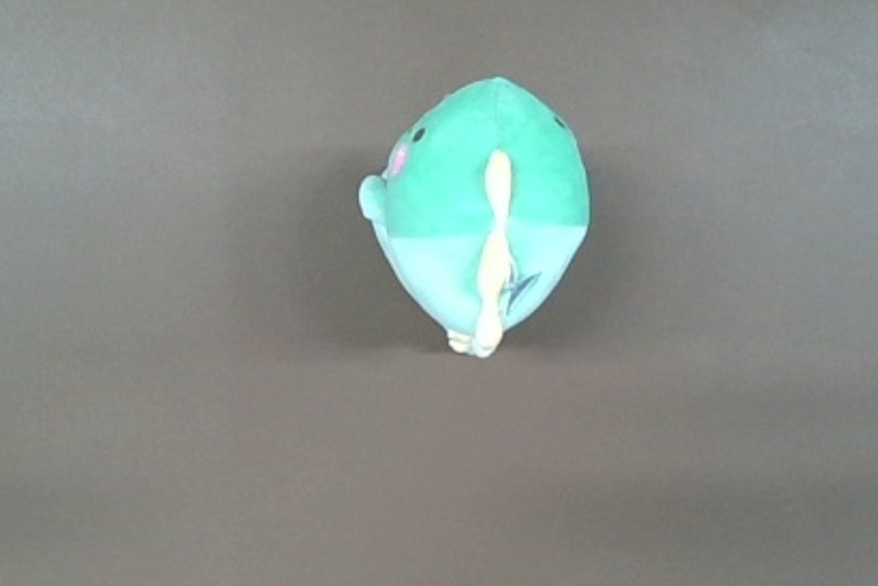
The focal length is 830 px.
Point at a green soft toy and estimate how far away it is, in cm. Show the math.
Position in the image: (477, 206)
Opposite edges: (404, 285), (568, 128)
Apparent span = √((568 − 404)² + (285 − 128)²) = 227 px
True span ≈ 11.2 cm
Distance from the camera = focal length × true span ÷ apparent span = 830 × 11.2 ÷ 227 = 41.0 cm
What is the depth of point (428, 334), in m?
0.58
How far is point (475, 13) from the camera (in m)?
0.54
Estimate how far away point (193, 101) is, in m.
0.55
